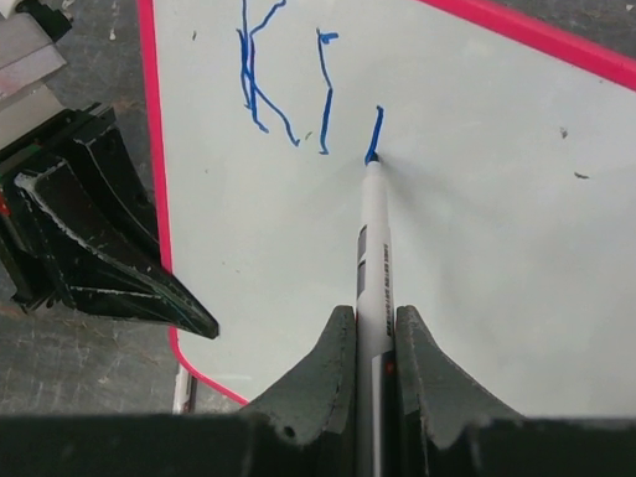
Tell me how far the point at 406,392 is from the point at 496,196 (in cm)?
10.8

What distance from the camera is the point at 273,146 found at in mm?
209

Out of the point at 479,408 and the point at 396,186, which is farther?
the point at 396,186

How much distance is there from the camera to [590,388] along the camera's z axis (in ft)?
0.65

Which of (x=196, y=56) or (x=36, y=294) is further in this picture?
(x=36, y=294)

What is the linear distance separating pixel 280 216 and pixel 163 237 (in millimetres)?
81

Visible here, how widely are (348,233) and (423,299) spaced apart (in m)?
0.04

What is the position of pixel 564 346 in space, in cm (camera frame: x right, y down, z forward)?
(9.4, 4.1, 19.2)

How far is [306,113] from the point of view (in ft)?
0.63

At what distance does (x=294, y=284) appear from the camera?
0.834 ft

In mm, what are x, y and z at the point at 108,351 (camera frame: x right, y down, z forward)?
(-146, 80, 394)

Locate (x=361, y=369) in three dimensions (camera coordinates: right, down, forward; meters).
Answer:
(0.008, 0.023, 0.094)

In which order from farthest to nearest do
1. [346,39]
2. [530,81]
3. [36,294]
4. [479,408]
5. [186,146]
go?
[36,294]
[186,146]
[346,39]
[530,81]
[479,408]

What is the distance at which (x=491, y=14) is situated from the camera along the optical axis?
140 mm

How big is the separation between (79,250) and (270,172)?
0.12m

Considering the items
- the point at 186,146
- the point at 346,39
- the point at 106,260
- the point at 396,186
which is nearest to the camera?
the point at 346,39

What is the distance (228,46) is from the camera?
0.19 metres

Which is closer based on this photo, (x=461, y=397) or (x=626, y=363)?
(x=461, y=397)

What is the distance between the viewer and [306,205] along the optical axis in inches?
8.61

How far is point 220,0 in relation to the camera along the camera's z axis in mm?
182

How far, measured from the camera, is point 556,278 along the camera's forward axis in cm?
17.7

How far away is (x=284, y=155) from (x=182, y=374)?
219 mm

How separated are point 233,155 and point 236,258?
2.36 inches
